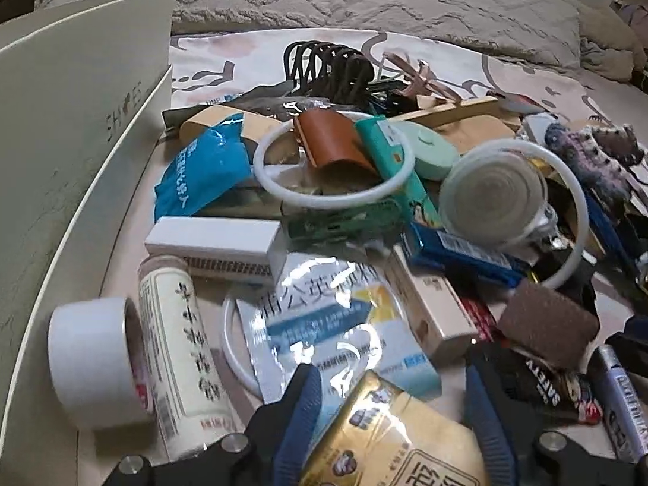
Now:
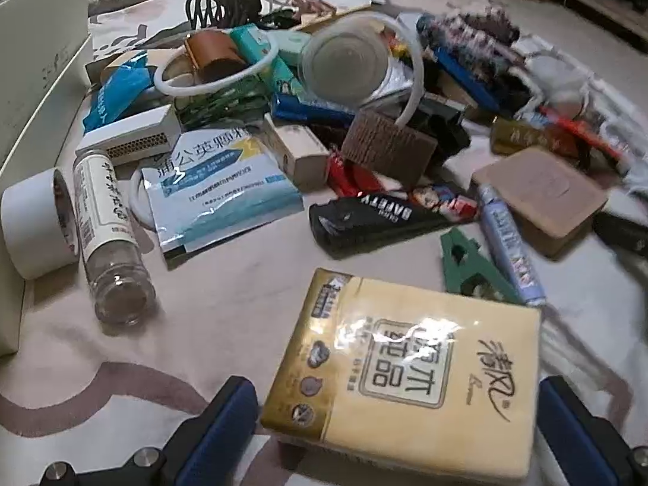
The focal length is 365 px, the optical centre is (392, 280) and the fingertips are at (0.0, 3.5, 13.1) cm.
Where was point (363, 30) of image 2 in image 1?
[521, 162]
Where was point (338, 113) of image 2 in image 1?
[483, 263]
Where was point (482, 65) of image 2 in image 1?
[614, 200]
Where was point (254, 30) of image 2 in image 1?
[384, 124]
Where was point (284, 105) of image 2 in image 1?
[427, 250]
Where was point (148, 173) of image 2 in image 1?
[245, 311]
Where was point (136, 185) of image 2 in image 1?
[229, 318]
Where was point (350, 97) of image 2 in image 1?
[491, 238]
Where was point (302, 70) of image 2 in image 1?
[438, 192]
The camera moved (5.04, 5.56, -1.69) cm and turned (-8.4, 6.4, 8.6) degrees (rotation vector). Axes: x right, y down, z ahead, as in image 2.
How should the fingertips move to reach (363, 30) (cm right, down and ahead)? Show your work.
Same point in image 1: (521, 162)
Lens distortion: too large to triangulate
Depth ≈ 17.4 cm
Right of the camera ≈ -1.7 cm
Down from the camera ≈ -14.4 cm
Offset = (right, down, depth) − fingertips = (-1.7, -14.4, 17.4) − (0.0, 3.5, 13.1) = (-1.7, -17.9, 4.3) cm
Is that point where the fingertips would close? no
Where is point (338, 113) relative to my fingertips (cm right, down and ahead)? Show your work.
Same point in image 1: (483, 263)
Lens distortion: large, but it has little effect on this depth
Without the rotation = (483, 263) rotated by (8.4, -6.4, -8.6) degrees = (435, 199)
Disparity in x = 435 − 338 = 97 px
Pixels from centre = 435 − 392 = 43 px
Depth = (focal length × move right − pixels from centre × move ahead) ÷ disparity = (365 × 5.04 − 43 × (-1.69)) ÷ 97 = (1839.6 − (-72.67)) ÷ 97 = 1912.27 ÷ 97 = 19.7 cm
Right of the camera ≈ -3.2 cm
Down from the camera ≈ -9.8 cm
Offset = (right, down, depth) − fingertips = (-3.2, -9.8, 19.7) − (0.0, 3.5, 13.1) = (-3.2, -13.3, 6.6) cm
Is that point where the fingertips would close? no
